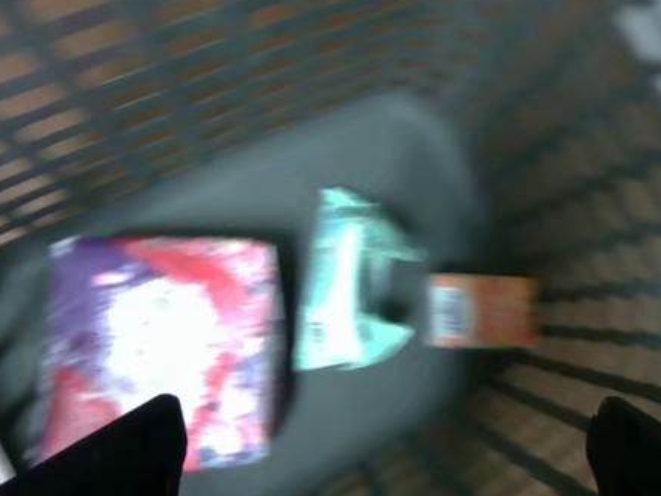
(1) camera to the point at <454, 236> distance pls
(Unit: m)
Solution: 0.373 meters
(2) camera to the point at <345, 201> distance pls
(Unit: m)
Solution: 0.363 meters
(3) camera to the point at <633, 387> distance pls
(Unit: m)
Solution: 0.257 meters
